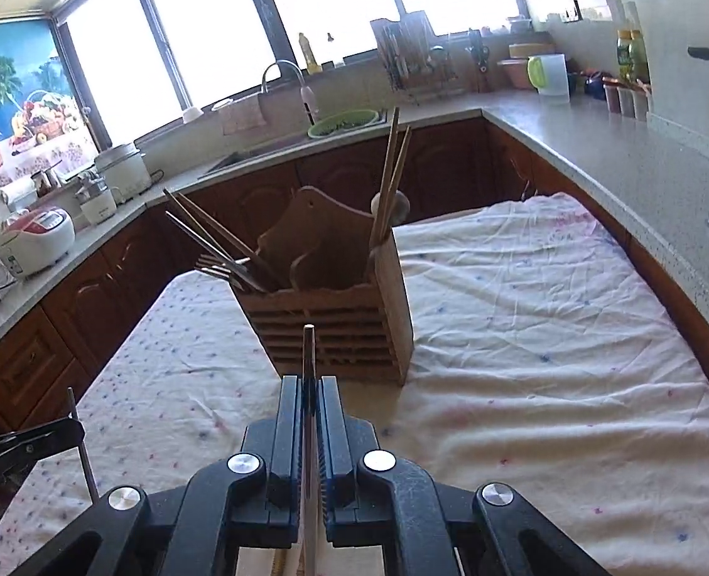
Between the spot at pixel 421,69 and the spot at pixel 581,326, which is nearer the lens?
It's the spot at pixel 581,326.
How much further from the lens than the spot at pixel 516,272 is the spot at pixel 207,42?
The spot at pixel 207,42 is 1.27m farther back.
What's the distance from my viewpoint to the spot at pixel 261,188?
Around 1.42m.
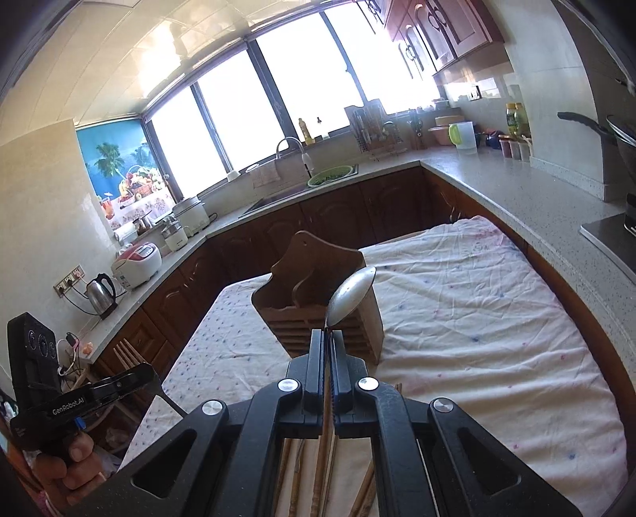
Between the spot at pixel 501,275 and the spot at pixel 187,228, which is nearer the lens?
It's the spot at pixel 501,275.
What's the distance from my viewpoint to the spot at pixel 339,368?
Around 0.09m.
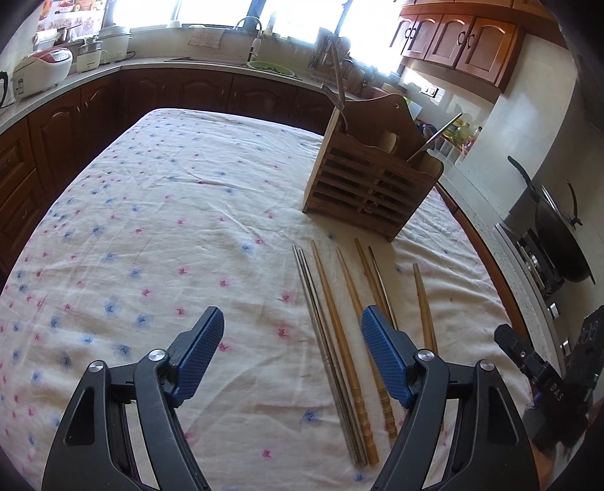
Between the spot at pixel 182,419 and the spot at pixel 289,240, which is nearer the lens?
It's the spot at pixel 182,419.
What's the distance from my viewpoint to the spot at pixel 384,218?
Around 0.30m.
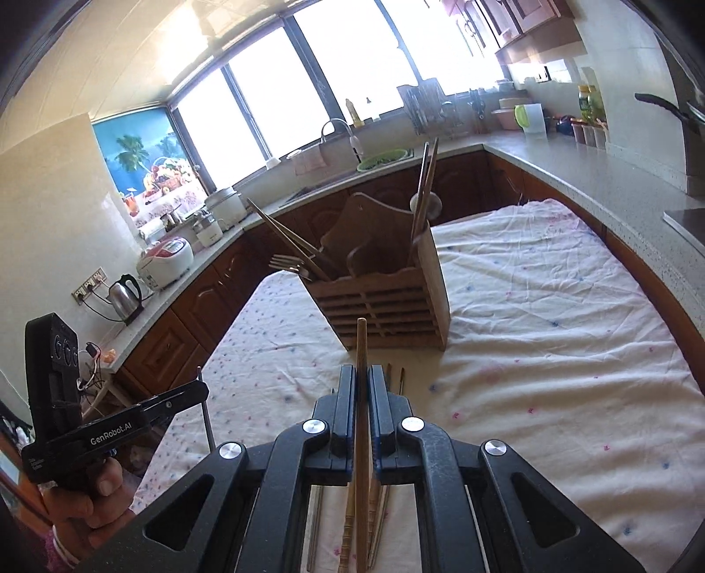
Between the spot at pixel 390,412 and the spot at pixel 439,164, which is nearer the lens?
It's the spot at pixel 390,412.
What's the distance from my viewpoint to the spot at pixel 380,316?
Around 0.31m.
